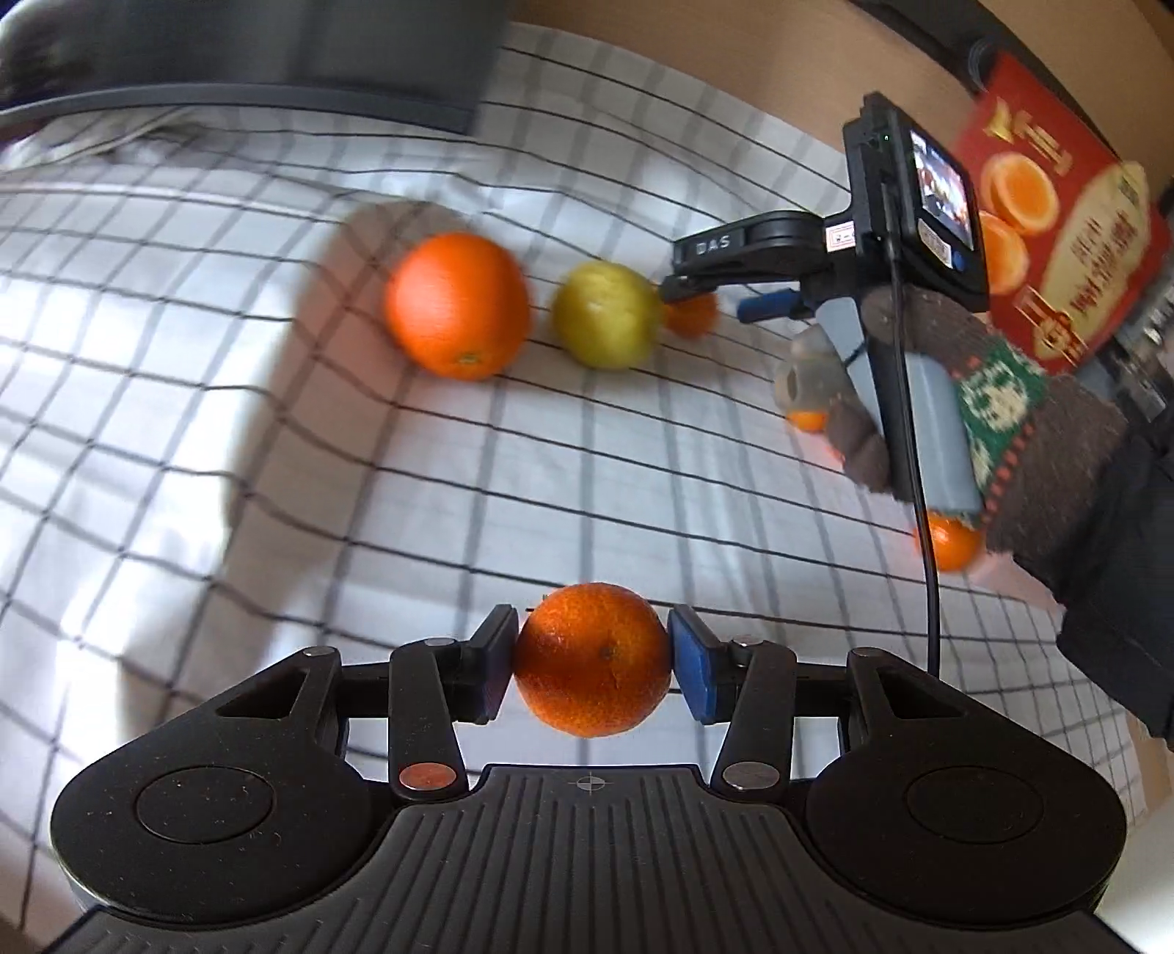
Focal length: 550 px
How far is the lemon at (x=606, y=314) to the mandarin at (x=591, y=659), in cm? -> approx. 20.1 centimeters
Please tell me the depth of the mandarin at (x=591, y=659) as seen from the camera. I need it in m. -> approx. 0.120 meters
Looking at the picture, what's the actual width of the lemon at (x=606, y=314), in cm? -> approx. 5.9 centimeters
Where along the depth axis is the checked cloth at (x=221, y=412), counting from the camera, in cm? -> approx. 18.0 centimeters
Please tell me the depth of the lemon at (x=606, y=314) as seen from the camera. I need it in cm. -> approx. 27.5 centimeters
